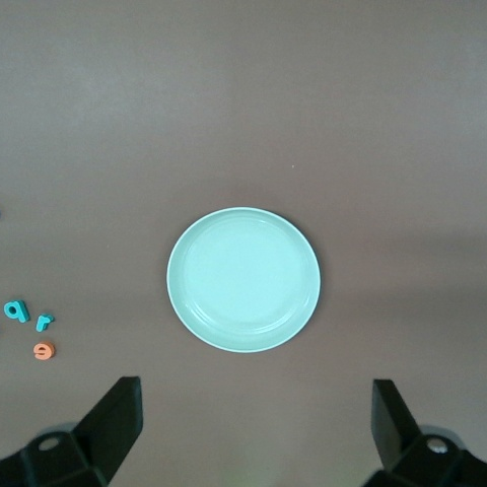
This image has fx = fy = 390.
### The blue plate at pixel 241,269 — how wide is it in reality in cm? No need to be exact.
20 centimeters

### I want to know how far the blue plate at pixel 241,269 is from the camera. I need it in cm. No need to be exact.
53 centimeters

